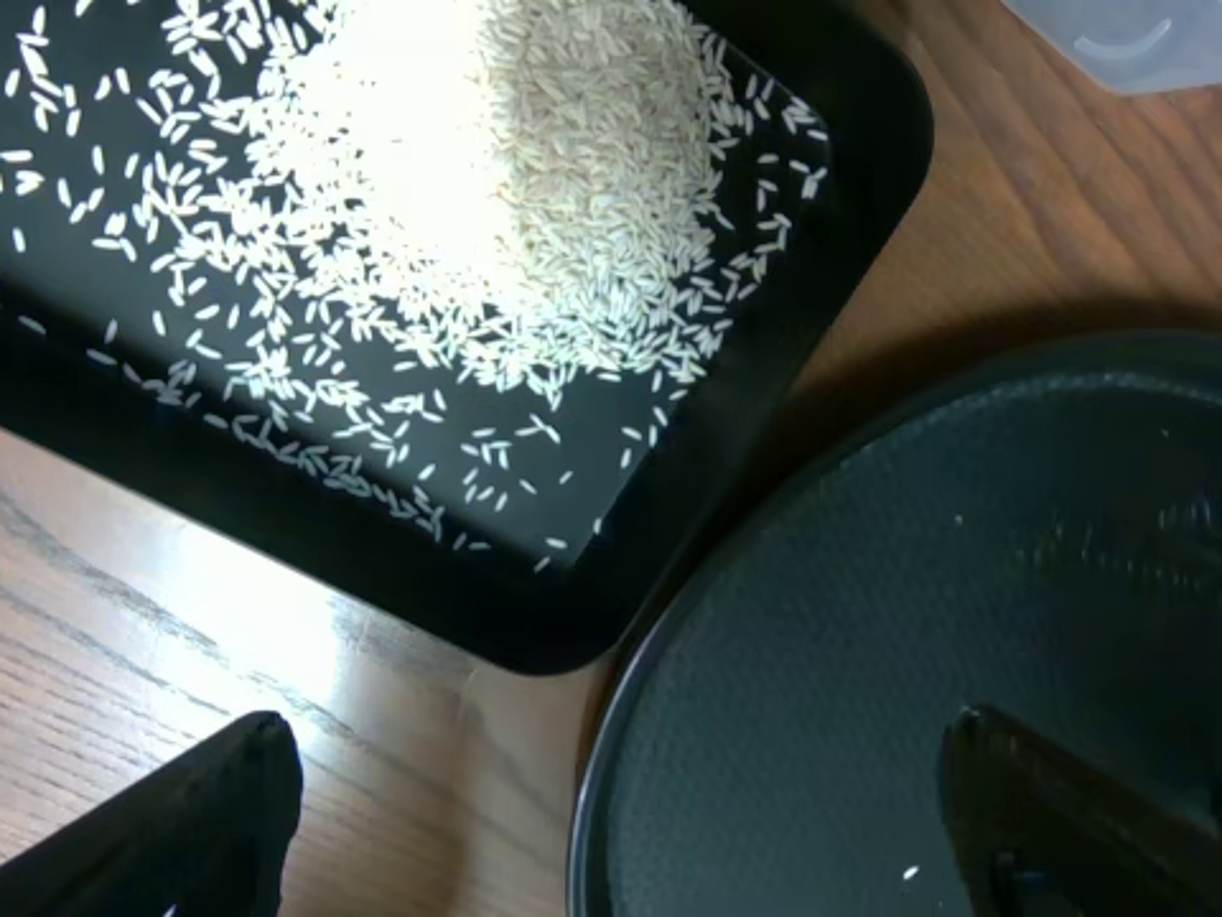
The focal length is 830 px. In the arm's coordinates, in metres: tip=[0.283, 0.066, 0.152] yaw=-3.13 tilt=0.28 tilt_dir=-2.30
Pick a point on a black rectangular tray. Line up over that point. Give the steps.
Black rectangular tray: at (540, 622)
Going straight down, the gripper lands at: (517, 441)
Offset right in the picture ~ 0.004 m
Offset up in the picture ~ -0.052 m
Picture right, in the arm's axes = (cos(yaw), sin(yaw)) = (cos(-3.13), sin(-3.13)) = (-1.000, -0.012)
Picture up, in the arm's axes = (-sin(yaw), cos(yaw)) = (0.012, -1.000)
Move = offset right * picture right + offset up * picture up = 0.004 * (-1.000, -0.012) + (-0.052) * (0.012, -1.000) = (-0.005, 0.052) m
Goal = tip + move = (0.283, 0.066) + (-0.005, 0.052) = (0.278, 0.118) m
Length of the move = sqrt((-0.005)**2 + 0.052**2) = 0.052 m
Already lined up (within 0.02 m)? 0.052 >= 0.02, so no
